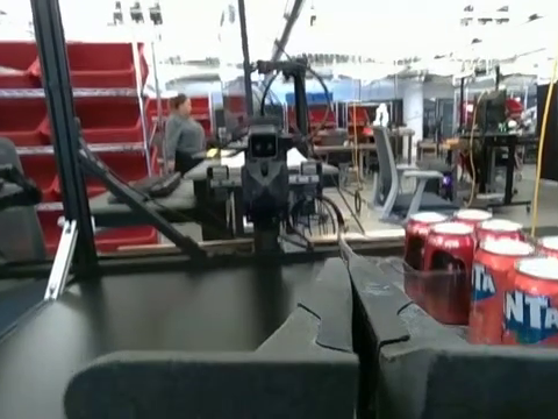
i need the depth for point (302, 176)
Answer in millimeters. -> 621 mm.
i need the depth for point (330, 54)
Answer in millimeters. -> 5042 mm.
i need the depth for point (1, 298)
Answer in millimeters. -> 671 mm.
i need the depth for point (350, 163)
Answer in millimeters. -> 5478 mm.
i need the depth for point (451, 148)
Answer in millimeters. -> 4878 mm.
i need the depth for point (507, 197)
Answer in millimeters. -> 4661 mm.
